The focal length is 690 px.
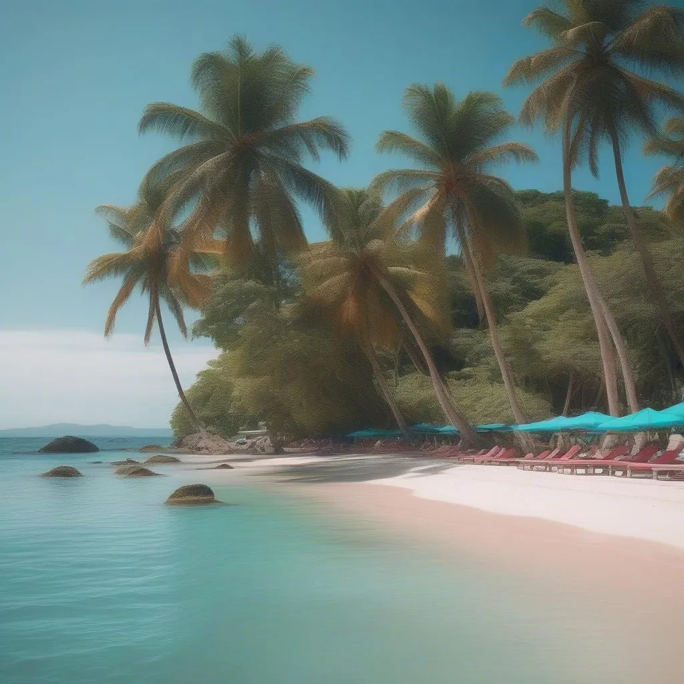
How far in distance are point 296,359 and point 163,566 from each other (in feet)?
75.6

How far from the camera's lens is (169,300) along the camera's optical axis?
37.6m

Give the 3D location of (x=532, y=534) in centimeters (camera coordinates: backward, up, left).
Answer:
(-1106, -310, -306)

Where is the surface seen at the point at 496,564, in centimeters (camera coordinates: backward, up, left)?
(-892, -289, -201)

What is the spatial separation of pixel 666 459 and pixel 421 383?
21.0 metres

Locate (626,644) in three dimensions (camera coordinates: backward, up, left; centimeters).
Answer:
(-570, -251, -236)

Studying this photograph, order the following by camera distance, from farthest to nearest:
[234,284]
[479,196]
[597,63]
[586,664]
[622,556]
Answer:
[234,284] > [479,196] > [597,63] > [622,556] > [586,664]

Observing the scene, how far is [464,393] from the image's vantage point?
32.8 meters

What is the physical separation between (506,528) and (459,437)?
70.4 ft

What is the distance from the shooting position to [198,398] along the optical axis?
5266 centimetres

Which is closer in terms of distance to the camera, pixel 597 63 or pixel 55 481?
pixel 597 63

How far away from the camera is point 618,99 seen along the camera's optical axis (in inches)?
785

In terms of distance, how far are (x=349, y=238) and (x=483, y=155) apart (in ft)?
25.2

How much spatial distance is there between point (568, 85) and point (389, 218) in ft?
24.7

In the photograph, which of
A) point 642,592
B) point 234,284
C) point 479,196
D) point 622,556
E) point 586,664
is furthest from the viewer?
point 234,284

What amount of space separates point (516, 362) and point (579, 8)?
15.8m

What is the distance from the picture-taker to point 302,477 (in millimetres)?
23250

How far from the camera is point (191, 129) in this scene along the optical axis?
24.2 meters

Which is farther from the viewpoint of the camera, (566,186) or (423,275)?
(423,275)

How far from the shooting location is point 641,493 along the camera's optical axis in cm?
1321

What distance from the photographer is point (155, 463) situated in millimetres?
35125

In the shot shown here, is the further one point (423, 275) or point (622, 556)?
point (423, 275)

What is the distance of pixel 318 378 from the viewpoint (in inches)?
1321
